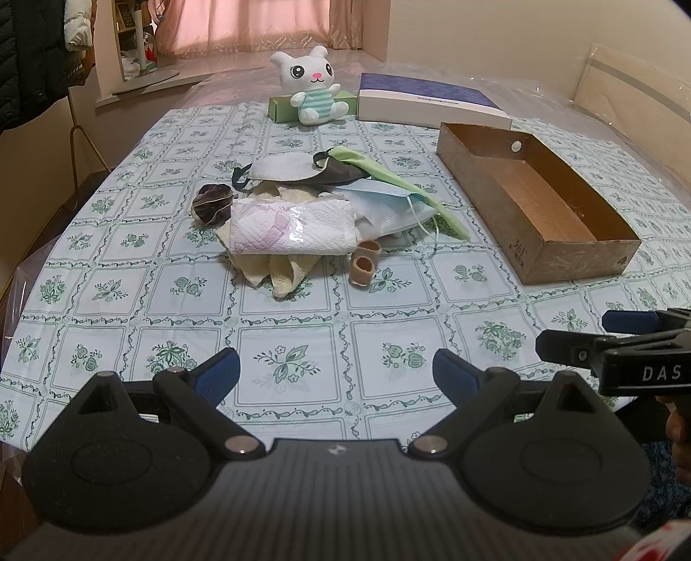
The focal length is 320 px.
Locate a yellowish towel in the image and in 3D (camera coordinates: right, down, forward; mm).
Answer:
(281, 272), at (-54, -1, 311)

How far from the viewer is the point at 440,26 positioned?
3.681ft

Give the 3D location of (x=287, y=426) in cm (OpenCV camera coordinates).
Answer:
(-3.8, 11.6, 22.3)

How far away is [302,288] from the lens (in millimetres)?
313

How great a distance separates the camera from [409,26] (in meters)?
1.129

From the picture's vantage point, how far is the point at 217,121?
645mm

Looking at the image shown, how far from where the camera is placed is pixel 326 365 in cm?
26.0

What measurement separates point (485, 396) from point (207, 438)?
6.9cm

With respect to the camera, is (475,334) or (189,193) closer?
(475,334)

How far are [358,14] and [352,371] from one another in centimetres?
213.5

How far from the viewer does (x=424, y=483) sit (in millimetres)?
47

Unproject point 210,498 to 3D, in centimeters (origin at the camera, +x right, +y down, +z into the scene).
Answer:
(-2.1, 3.8, 4.2)

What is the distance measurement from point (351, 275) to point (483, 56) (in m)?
1.596

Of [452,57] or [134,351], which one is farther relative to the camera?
[452,57]

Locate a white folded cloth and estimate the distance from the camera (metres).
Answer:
(292,229), 0.296 metres

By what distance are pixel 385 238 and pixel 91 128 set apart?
175.0 cm

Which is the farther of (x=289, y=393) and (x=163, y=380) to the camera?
(x=289, y=393)

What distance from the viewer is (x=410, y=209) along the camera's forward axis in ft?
1.097

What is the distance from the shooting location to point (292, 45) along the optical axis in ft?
5.640
